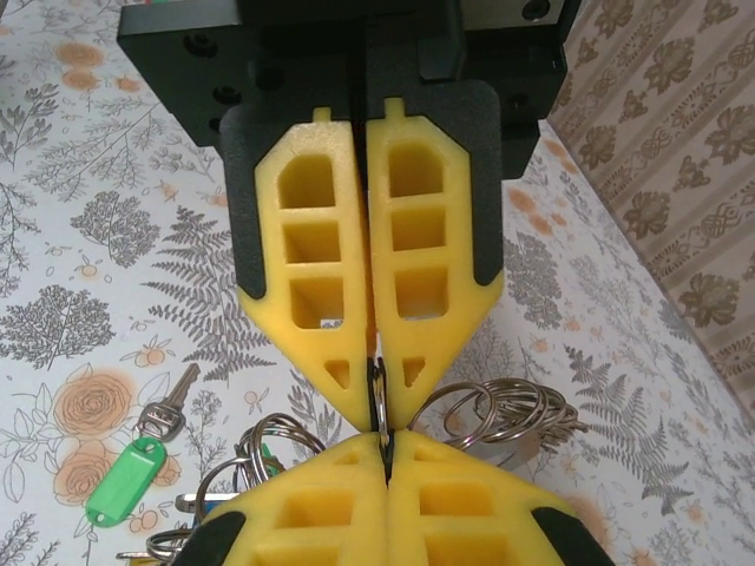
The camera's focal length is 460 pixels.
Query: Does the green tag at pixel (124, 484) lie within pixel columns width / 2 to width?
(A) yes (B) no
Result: (B) no
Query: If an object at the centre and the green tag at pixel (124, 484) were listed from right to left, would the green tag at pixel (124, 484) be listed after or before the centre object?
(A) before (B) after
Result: (B) after
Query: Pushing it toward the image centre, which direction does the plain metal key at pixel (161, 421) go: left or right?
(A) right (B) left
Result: (A) right
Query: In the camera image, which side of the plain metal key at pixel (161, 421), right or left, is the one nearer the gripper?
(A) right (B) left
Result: (A) right
